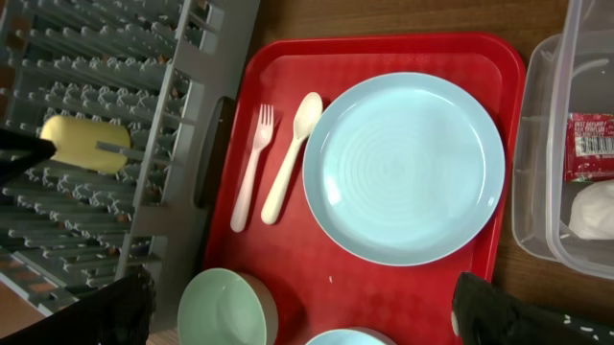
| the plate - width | 7.2 inches |
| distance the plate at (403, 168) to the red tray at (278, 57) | 8.3 inches |
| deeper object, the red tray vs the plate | the red tray |
